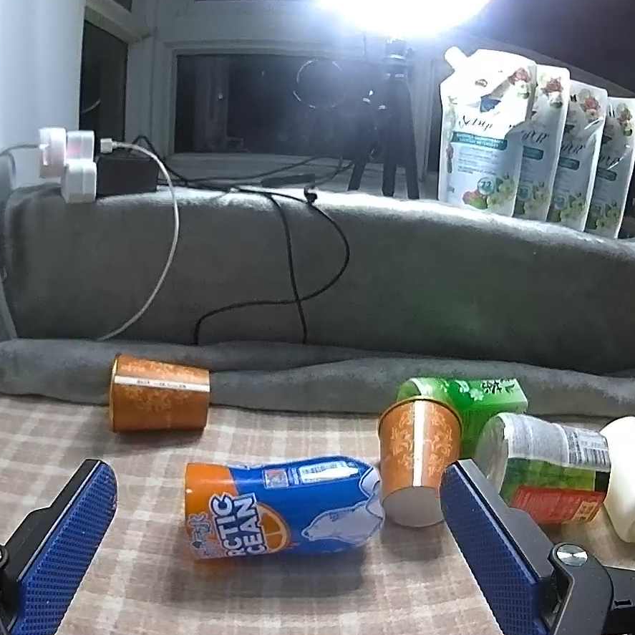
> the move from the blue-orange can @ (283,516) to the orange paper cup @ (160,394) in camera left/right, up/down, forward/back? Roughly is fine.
Left: 10 cm, then up: 6 cm, then forward: 11 cm.
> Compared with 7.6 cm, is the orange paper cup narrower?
Yes.
